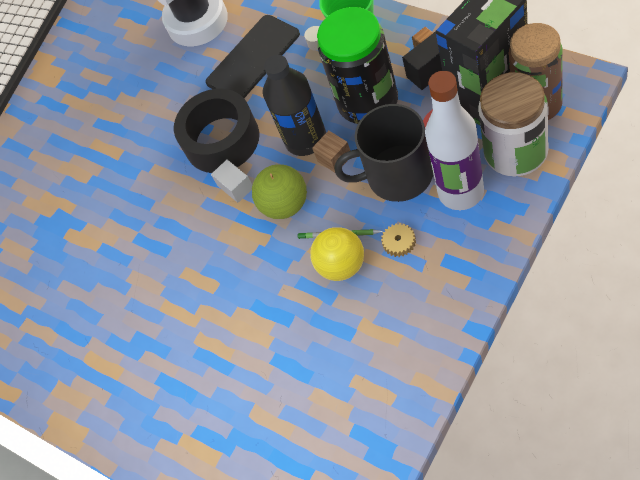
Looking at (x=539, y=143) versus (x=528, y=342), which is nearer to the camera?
(x=539, y=143)

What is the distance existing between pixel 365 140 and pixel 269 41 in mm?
280

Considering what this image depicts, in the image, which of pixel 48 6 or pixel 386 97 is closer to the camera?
pixel 386 97

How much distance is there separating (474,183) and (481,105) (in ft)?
0.320

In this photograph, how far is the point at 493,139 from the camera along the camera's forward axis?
3.896 ft

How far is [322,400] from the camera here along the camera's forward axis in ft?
3.808

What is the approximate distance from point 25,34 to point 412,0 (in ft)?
4.039

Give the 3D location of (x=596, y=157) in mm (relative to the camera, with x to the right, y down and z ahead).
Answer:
(621, -185, 2173)

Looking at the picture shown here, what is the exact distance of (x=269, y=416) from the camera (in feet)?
3.824

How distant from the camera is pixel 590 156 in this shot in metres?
2.178

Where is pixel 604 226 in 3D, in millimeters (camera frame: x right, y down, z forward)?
(614, -29, 2089)

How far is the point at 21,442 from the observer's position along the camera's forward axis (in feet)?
2.690

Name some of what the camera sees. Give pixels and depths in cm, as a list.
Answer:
- box (479, 45): 115.9 cm
- mug (388, 143): 129.8 cm

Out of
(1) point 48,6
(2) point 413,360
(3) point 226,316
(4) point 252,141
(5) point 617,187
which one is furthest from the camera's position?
(5) point 617,187

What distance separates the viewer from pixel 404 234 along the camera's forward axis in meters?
1.230

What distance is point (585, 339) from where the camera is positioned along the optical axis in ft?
6.493

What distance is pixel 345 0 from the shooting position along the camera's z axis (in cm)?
139.4

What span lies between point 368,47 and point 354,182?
17.7 cm
